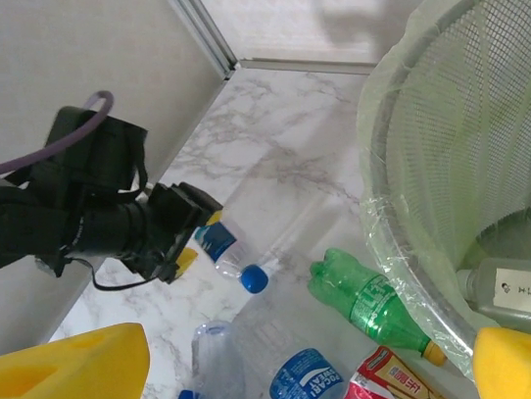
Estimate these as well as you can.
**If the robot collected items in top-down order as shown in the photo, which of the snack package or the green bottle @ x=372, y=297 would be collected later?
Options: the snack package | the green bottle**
the snack package

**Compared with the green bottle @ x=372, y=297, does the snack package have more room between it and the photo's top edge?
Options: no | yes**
yes

